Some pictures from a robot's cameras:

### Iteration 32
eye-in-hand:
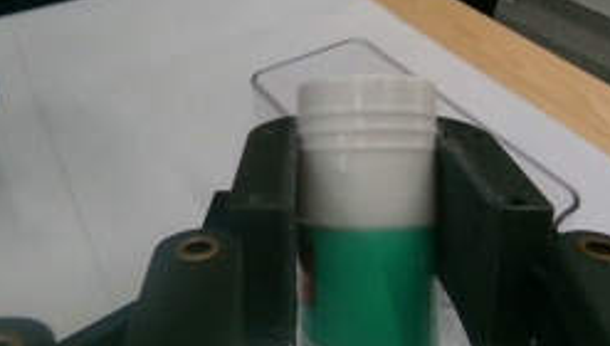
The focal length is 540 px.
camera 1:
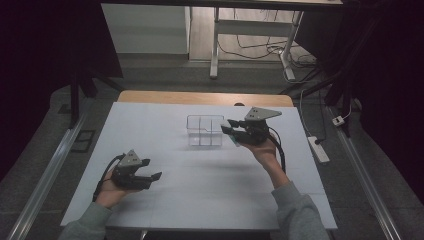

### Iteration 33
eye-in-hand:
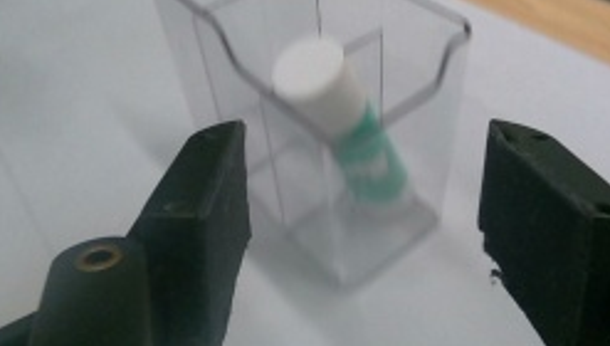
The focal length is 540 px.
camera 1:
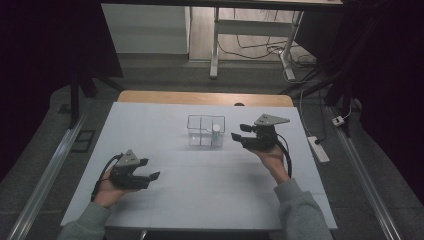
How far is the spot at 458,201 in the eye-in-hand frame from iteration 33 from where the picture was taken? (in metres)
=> 0.250 meters
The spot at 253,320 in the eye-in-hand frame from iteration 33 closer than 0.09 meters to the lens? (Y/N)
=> N
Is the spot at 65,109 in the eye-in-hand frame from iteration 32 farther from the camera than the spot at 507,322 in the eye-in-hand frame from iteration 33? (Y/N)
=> Y
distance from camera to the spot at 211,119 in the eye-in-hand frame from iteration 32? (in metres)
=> 0.374 meters
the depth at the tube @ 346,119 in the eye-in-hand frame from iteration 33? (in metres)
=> 0.183 meters
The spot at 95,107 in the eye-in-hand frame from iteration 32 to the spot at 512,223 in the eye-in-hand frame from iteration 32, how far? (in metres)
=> 0.365 meters
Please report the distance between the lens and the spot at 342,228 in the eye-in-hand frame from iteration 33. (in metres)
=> 0.197 meters
